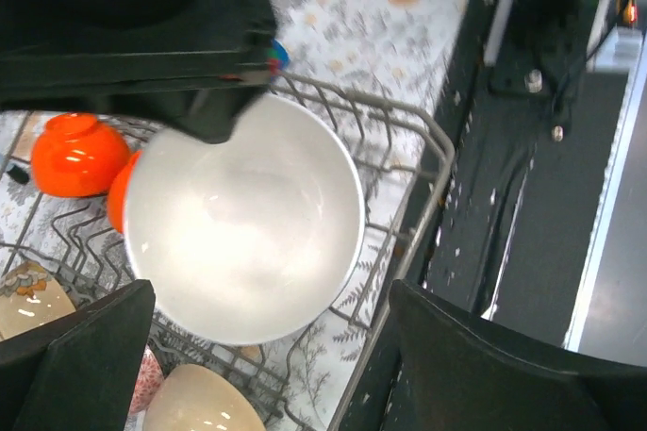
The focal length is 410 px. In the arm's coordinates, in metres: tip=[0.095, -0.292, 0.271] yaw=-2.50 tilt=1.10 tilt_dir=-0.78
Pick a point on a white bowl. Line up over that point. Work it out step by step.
White bowl: pixel (243, 212)
Where the gripper would land: (307, 290)
Gap right in the picture ≈ -0.041 m
Gap up in the picture ≈ 0.047 m
Picture right, in the arm's axes = (cos(yaw), sin(yaw)) = (cos(-2.50), sin(-2.50)) = (-0.801, -0.598)
Picture up, in the arm's axes = (-sin(yaw), cos(yaw)) = (0.598, -0.801)
Move = gap right * picture right + gap up * picture up = -0.041 * (-0.801, -0.598) + 0.047 * (0.598, -0.801) = (0.061, -0.013) m
Target = tip + move = (0.095, -0.292) + (0.061, -0.013) = (0.156, -0.305) m
Distance to move = sqrt(0.061^2 + (-0.013)^2) = 0.062 m
Lined up before the move (within 0.02 m)? 0.062 >= 0.02, so no
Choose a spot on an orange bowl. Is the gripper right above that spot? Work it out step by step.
Orange bowl: pixel (79, 153)
Where the gripper would land: (307, 290)
Gap right in the picture ≈ -0.263 m
Gap up in the picture ≈ 0.152 m
Picture right, in the arm's axes = (cos(yaw), sin(yaw)) = (cos(-2.50), sin(-2.50)) = (-0.801, -0.598)
Picture up, in the arm's axes = (-sin(yaw), cos(yaw)) = (0.598, -0.801)
Move = gap right * picture right + gap up * picture up = -0.263 * (-0.801, -0.598) + 0.152 * (0.598, -0.801) = (0.302, 0.036) m
Target = tip + move = (0.095, -0.292) + (0.302, 0.036) = (0.397, -0.256) m
Distance to move = sqrt(0.302^2 + 0.036^2) = 0.304 m
Lined up (within 0.02 m)? 0.304 >= 0.02, so no
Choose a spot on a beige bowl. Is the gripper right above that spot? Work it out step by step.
Beige bowl: pixel (202, 417)
Where the gripper would land: (307, 290)
Gap right in the picture ≈ -0.114 m
Gap up in the picture ≈ -0.093 m
Picture right, in the arm's axes = (cos(yaw), sin(yaw)) = (cos(-2.50), sin(-2.50)) = (-0.801, -0.598)
Picture up, in the arm's axes = (-sin(yaw), cos(yaw)) = (0.598, -0.801)
Move = gap right * picture right + gap up * picture up = -0.114 * (-0.801, -0.598) + (-0.093) * (0.598, -0.801) = (0.036, 0.143) m
Target = tip + move = (0.095, -0.292) + (0.036, 0.143) = (0.131, -0.149) m
Distance to move = sqrt(0.036^2 + 0.143^2) = 0.147 m
Lined up (within 0.02 m)? 0.147 >= 0.02, so no
